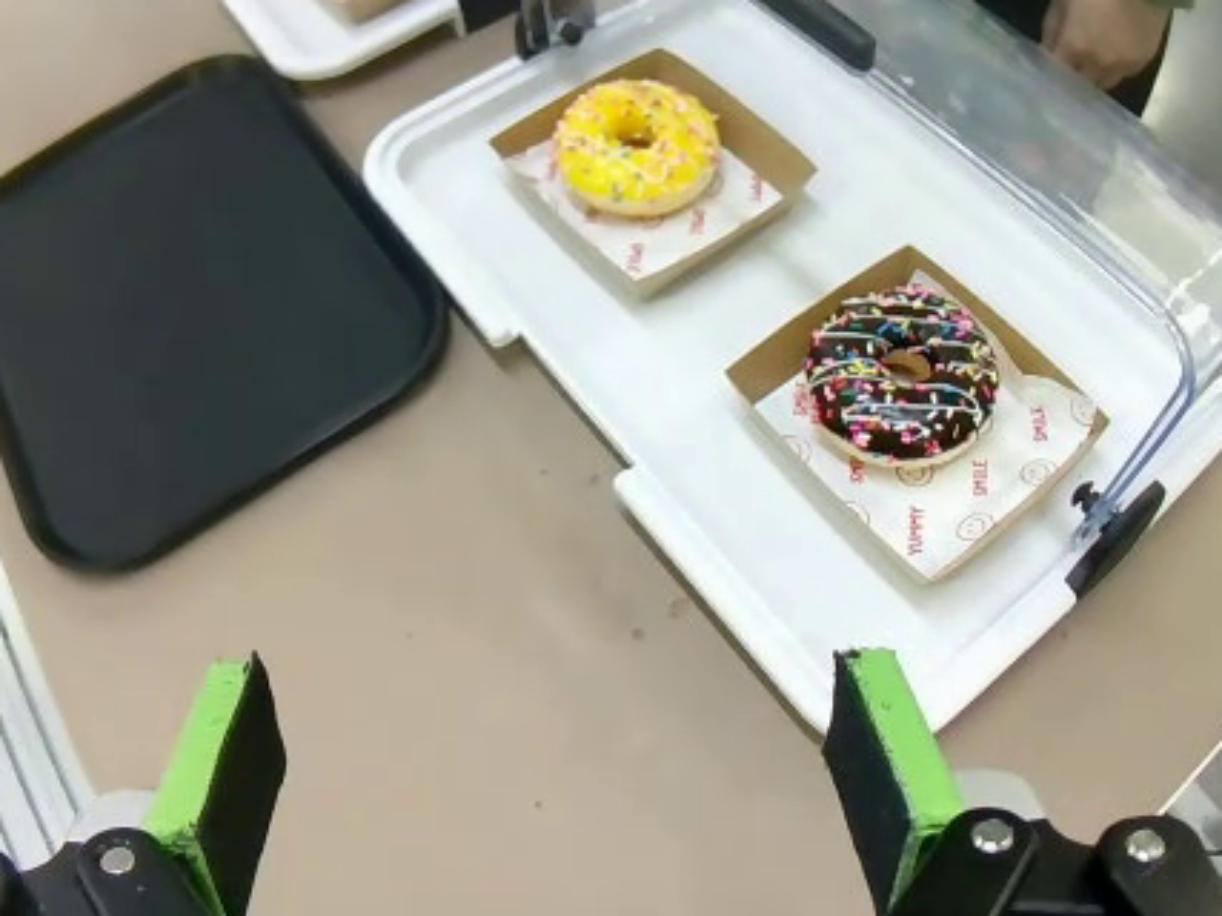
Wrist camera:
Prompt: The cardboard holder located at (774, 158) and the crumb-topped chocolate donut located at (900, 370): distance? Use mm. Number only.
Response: 162

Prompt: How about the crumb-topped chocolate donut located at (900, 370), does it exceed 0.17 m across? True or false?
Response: False

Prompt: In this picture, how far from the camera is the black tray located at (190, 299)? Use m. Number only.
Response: 0.580

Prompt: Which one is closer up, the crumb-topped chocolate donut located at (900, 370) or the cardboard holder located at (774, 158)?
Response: crumb-topped chocolate donut

